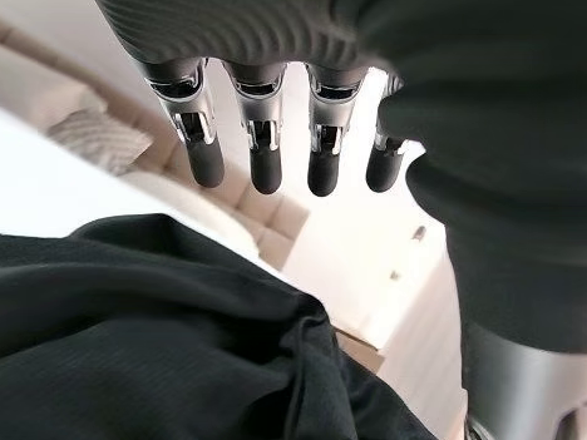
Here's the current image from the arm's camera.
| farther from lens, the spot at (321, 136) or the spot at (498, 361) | the spot at (321, 136) |
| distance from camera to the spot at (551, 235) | 5.1cm |
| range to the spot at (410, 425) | 21.2cm |
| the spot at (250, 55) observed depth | 8.5cm |
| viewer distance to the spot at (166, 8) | 7.4cm |
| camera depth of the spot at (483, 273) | 6.1cm |
